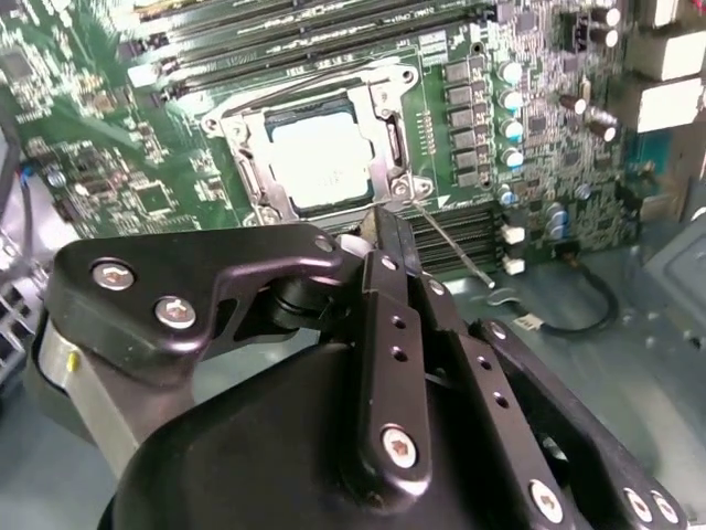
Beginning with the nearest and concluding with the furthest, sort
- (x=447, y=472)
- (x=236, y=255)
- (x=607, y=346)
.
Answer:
1. (x=447, y=472)
2. (x=236, y=255)
3. (x=607, y=346)

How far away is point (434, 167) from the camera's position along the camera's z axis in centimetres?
22.3

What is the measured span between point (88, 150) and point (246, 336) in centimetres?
16.9

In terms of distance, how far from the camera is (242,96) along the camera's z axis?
20.0 cm

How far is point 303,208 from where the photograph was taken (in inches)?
8.93

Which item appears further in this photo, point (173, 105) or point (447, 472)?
point (173, 105)

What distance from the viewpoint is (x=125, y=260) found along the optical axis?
7.9 centimetres

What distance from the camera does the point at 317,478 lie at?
6.3 cm

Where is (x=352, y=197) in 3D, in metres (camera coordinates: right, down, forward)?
(0.000, -0.033, 0.223)

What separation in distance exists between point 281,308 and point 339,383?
3.5cm

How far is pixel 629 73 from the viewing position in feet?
0.632

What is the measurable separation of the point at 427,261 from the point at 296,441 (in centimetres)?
19.4

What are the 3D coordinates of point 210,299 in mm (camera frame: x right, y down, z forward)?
(-26, 7, 81)

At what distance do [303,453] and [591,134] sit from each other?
0.215 meters

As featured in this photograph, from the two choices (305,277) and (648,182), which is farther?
(648,182)

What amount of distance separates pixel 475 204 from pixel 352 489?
19.5cm

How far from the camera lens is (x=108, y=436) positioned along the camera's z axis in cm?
6.9

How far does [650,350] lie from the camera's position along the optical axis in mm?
191

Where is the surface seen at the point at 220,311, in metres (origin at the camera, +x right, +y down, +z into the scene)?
(-0.029, 0.011, 0.096)

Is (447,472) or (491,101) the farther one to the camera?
(491,101)

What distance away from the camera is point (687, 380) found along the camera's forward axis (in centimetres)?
17.3

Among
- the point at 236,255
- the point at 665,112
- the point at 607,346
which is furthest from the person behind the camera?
the point at 607,346
